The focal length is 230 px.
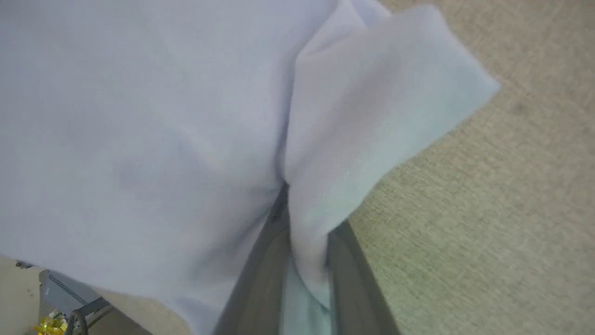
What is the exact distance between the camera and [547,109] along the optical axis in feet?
0.242

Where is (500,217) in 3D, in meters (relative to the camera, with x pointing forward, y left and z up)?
(0.079, -0.071, -0.018)

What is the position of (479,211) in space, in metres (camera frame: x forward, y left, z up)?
(0.079, -0.064, -0.016)

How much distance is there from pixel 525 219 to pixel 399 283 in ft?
0.164

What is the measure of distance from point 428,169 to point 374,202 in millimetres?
22

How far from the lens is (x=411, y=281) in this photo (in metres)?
0.085

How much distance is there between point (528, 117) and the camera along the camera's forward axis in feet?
0.245

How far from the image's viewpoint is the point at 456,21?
0.074m

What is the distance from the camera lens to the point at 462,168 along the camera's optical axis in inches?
3.09

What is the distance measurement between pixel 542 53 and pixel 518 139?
0.030 meters

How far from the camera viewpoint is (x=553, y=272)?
0.079m

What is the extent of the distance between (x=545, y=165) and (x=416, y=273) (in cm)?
5.8

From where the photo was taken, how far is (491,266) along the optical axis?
8.1 cm

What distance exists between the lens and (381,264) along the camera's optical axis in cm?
8.5

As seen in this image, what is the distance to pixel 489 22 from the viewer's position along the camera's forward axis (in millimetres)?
73

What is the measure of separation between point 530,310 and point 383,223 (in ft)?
0.215

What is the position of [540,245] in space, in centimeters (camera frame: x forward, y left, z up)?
(7.9, -8.7, -2.8)
